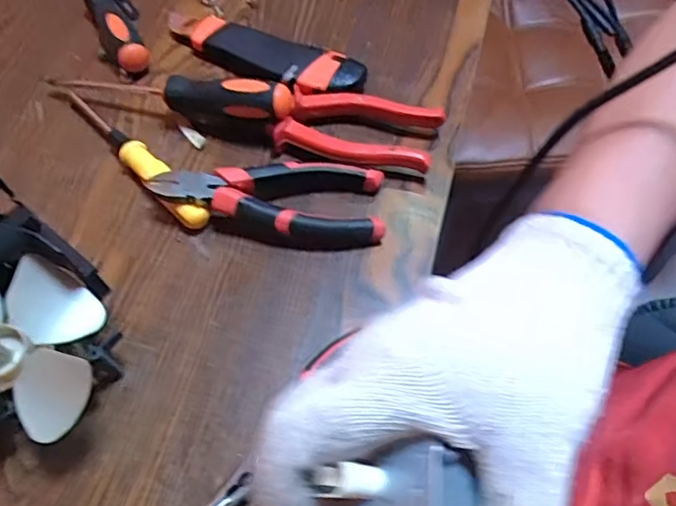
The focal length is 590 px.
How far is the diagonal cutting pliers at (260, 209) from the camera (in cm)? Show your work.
Edge pixels: (149, 179), (375, 193)
Real span across the line of sight: about 15.8 cm
Apparent span = sqrt((375 - 149)^2 + (193 - 179)^2) = 226 px
Depth = focal length * real span / apparent span = 590 * 15.8 / 226 = 41.2 cm
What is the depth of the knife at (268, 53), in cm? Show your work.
Edge pixels: (169, 28), (364, 86)
Real span across the line of sight: about 16.3 cm
Apparent span = sqrt((364 - 169)^2 + (86 - 28)^2) = 203 px
Depth = focal length * real span / apparent span = 590 * 16.3 / 203 = 47.4 cm
